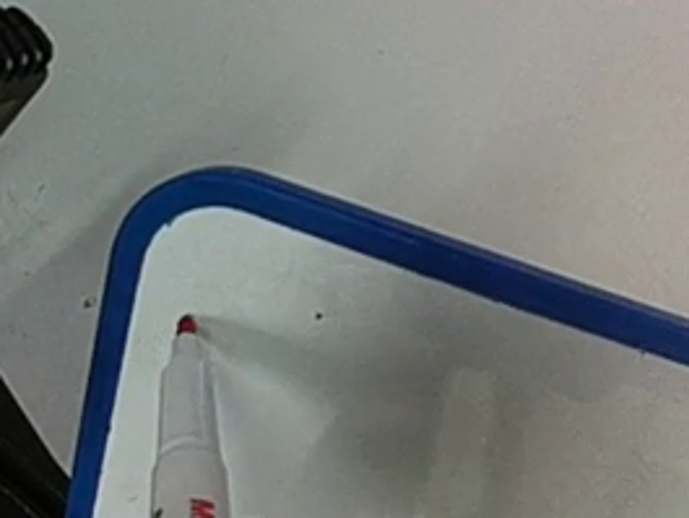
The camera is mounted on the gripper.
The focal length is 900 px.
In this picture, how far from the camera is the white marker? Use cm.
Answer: Roughly 10.0 centimetres.
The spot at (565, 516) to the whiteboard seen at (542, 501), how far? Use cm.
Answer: 0.5 centimetres
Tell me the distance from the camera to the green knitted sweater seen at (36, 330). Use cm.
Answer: I don't see any green knitted sweater in this image.
